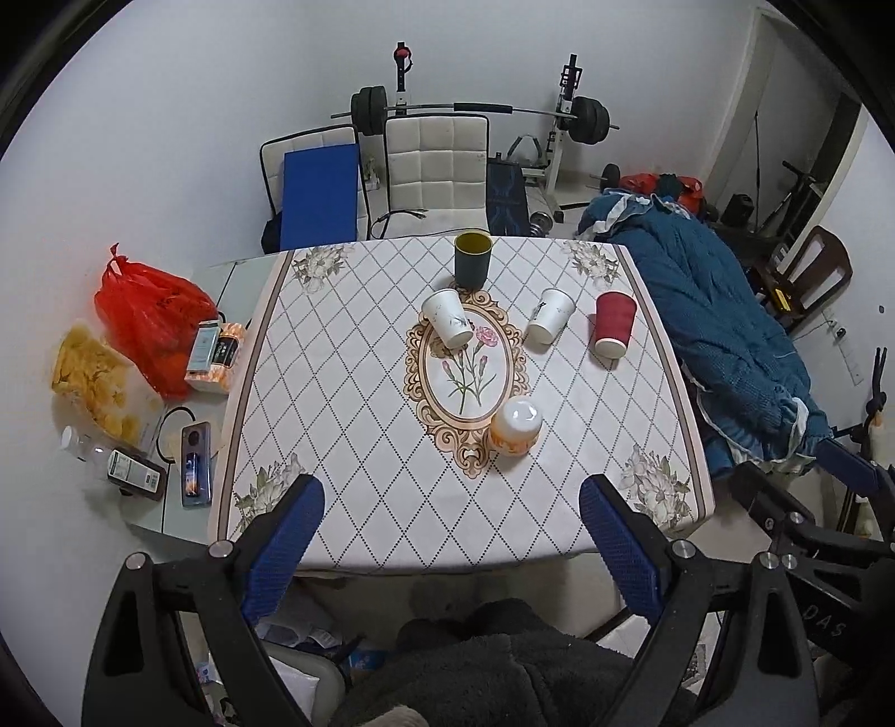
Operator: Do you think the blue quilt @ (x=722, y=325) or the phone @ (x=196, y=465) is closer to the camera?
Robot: The phone
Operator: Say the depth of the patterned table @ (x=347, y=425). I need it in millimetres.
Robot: Approximately 546 mm
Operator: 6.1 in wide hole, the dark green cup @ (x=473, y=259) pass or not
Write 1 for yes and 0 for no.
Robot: 1
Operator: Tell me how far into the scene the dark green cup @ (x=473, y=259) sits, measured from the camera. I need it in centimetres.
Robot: Approximately 61.1 cm
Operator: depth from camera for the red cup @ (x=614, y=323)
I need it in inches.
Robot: Approximately 22.9 in
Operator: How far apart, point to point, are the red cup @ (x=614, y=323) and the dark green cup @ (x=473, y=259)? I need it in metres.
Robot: Approximately 0.290 m
